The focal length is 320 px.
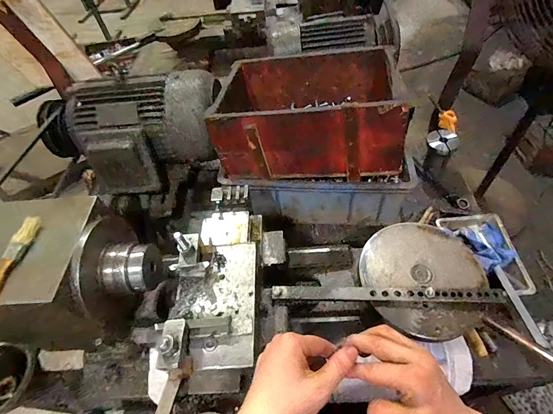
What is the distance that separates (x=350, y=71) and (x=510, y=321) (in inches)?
23.11

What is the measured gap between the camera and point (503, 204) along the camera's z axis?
5.569 feet

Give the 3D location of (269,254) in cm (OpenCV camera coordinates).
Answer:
(-1.2, 8.2, 55.2)

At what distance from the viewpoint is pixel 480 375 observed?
55.2cm

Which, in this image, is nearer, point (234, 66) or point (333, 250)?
point (333, 250)

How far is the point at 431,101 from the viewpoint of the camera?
2.681 feet

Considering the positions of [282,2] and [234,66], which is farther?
[282,2]

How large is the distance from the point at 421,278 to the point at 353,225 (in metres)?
0.245

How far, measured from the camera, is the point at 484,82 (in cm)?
203.0

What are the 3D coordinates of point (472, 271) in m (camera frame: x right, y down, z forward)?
(0.310, 0.101, 0.493)

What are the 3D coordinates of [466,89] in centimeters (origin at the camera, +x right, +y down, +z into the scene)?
(133.6, -82.2, 219.1)

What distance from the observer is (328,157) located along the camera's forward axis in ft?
1.967

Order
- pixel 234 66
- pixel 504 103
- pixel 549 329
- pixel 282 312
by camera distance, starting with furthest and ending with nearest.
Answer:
pixel 504 103, pixel 549 329, pixel 234 66, pixel 282 312

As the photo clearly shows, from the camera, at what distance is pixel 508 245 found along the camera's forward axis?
619 mm

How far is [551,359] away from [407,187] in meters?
0.335

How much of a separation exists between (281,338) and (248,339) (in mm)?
109

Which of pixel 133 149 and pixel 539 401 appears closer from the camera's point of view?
pixel 133 149

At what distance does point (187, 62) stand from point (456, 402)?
53.09 inches

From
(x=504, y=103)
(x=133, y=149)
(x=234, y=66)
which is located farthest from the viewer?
(x=504, y=103)

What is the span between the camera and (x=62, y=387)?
23.81 inches

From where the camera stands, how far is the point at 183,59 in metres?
1.268

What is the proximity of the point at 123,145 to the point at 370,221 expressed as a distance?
0.539 meters

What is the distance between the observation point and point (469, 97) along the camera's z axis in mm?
2209
